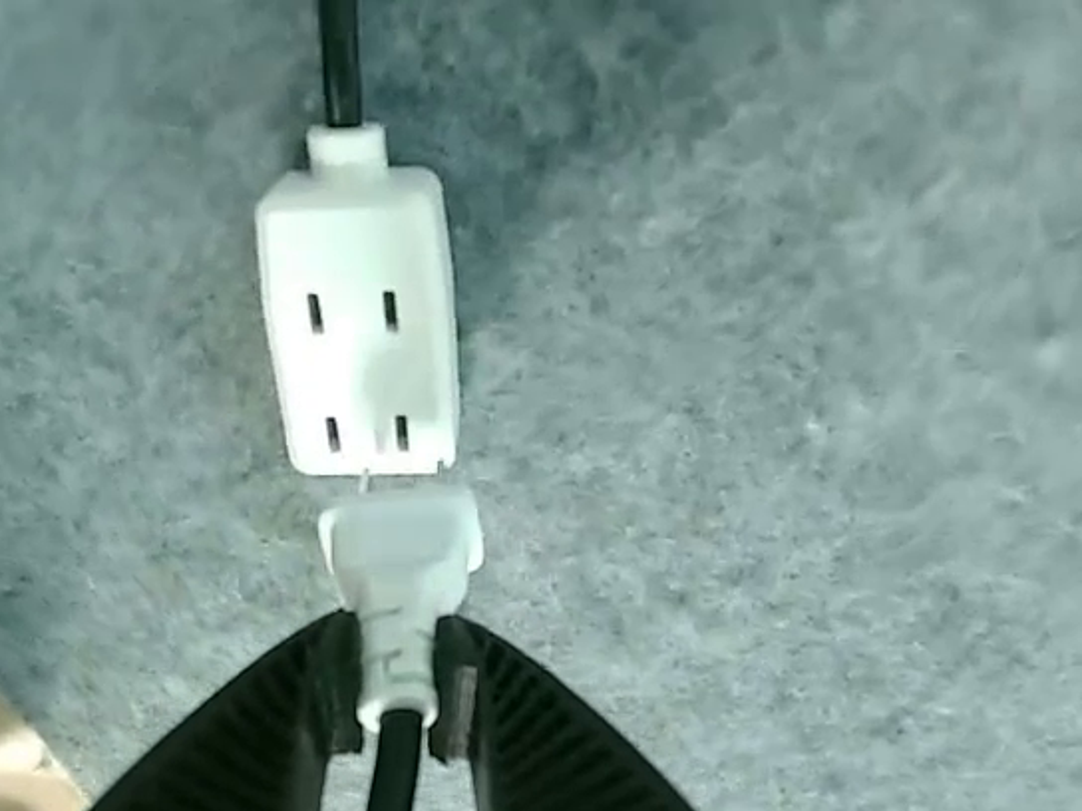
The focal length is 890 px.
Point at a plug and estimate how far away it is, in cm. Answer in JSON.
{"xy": [351, 229], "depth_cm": 13.6}
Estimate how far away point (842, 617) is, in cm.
18.4
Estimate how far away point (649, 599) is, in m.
0.185
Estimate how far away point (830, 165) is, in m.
0.146
